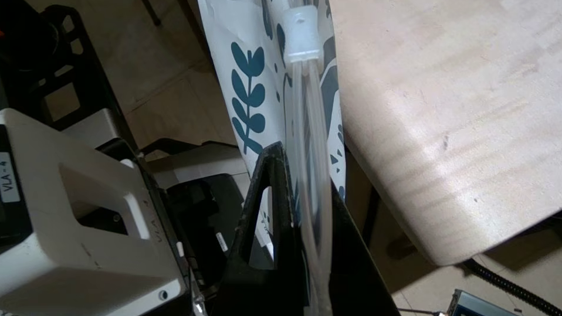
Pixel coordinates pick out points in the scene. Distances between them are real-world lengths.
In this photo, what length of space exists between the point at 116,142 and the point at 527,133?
0.474 metres

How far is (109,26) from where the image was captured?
1.394 meters

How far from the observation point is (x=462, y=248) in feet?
0.814

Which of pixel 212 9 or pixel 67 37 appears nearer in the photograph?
pixel 212 9

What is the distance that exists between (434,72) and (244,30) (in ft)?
0.647

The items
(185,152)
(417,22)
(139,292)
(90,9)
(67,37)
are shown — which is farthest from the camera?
(90,9)

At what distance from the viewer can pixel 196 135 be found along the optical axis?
1197 mm

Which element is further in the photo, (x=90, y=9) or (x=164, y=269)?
(x=90, y=9)

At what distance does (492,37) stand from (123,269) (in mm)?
355

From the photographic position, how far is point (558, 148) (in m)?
0.249

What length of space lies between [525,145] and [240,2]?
22.0cm

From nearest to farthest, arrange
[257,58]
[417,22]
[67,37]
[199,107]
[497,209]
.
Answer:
[257,58] → [497,209] → [417,22] → [67,37] → [199,107]

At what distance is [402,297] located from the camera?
938mm

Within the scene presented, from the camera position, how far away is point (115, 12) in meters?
1.405

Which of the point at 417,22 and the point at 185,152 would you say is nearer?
the point at 417,22

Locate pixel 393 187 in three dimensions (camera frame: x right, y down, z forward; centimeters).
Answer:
(8.1, 2.1, 27.9)

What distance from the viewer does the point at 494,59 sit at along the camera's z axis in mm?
271

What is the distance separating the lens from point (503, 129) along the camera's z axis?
25.8 cm

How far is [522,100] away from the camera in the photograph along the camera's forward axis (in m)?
0.261

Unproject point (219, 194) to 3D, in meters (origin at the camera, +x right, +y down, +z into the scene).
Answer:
(-0.141, 0.084, 0.851)

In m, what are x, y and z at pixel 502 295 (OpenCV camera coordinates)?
(0.521, 0.325, 0.906)

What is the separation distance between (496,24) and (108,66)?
1.355 m
